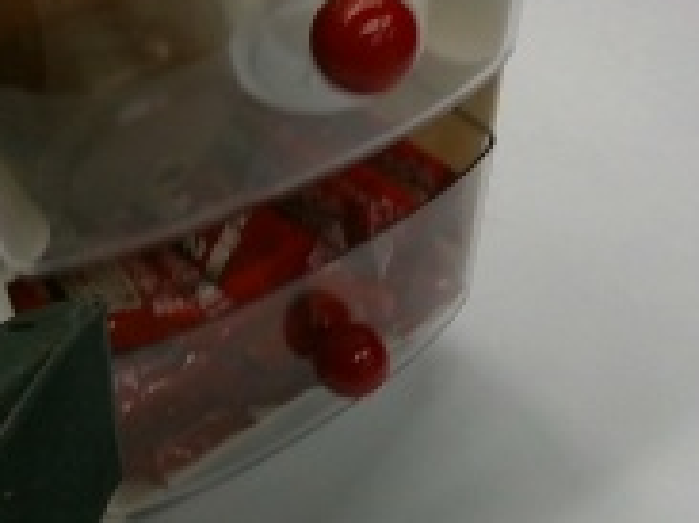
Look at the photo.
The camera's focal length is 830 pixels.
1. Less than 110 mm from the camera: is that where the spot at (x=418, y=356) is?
no
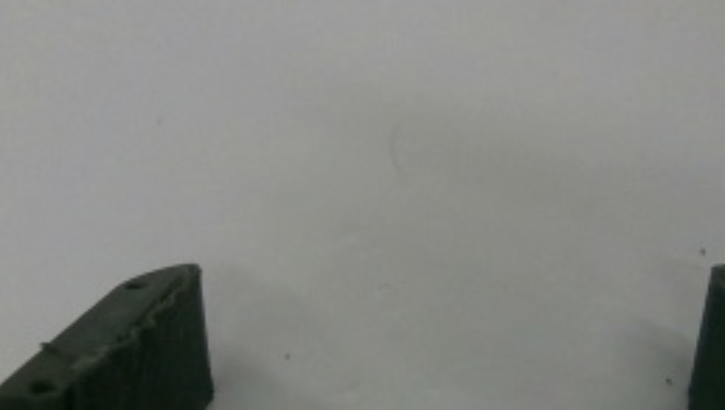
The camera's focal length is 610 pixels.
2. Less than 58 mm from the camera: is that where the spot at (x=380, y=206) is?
no
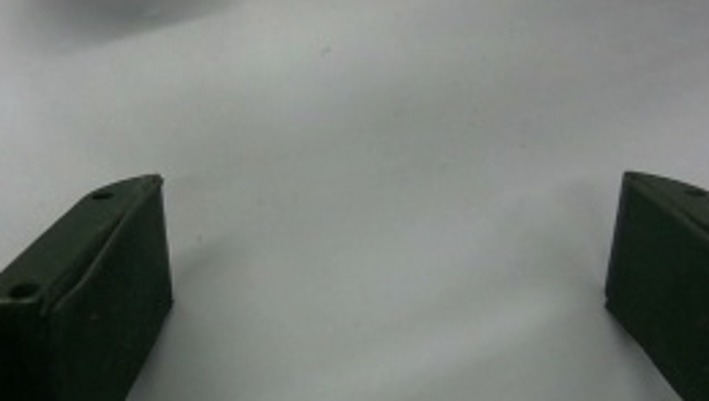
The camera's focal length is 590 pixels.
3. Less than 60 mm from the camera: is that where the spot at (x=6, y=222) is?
no
